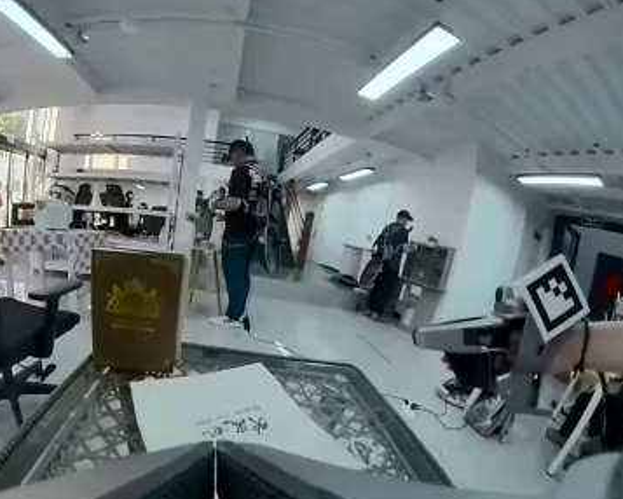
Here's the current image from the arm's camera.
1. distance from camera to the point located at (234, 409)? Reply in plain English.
I'd say 0.3 m.
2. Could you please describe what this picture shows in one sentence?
A wide-angle view of a bright indoor workspace shows a glass-topped table with a brown, gold-crested box-like object and a sheet of paper on it, while two people in dark clothing and caps stand further back in the room.
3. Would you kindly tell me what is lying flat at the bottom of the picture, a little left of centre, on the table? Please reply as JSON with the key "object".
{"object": "sheet of white paper with dark handwriting"}
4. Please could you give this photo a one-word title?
Workspace
